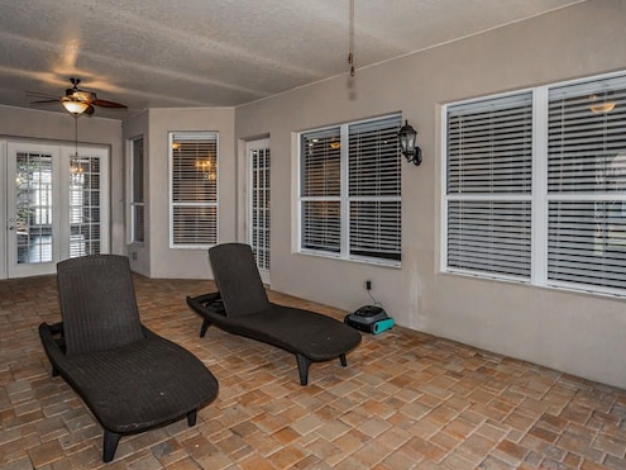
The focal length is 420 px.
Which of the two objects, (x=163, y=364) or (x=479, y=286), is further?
(x=479, y=286)

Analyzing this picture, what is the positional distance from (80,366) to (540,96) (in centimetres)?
437

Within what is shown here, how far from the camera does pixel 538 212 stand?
391 centimetres

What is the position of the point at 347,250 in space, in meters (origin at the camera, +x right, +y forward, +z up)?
(0.45, 5.63, -0.20)

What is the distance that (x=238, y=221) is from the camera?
7.33 meters

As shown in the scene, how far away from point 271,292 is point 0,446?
14.3ft

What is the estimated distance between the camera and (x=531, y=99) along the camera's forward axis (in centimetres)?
390

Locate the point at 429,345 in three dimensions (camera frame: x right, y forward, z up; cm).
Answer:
(118, 434, -112)

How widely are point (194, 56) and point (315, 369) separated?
3.63m

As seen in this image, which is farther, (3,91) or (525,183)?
(3,91)

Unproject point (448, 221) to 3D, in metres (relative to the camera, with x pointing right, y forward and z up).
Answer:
(1.46, 4.60, 0.16)

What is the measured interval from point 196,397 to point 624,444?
2644 mm

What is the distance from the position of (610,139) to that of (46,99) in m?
7.37

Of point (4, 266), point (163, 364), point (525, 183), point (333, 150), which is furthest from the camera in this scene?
point (4, 266)

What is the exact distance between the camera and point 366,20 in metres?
3.76

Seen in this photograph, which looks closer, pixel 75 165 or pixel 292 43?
pixel 292 43

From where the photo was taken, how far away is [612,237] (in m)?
3.55

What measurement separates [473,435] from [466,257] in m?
2.11

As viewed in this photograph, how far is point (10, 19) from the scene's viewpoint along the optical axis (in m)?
3.58

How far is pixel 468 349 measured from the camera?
427cm

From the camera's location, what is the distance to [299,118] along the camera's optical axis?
19.7 feet

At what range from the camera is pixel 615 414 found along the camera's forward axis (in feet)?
10.00

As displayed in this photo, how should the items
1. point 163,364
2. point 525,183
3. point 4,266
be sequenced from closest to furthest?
point 163,364, point 525,183, point 4,266
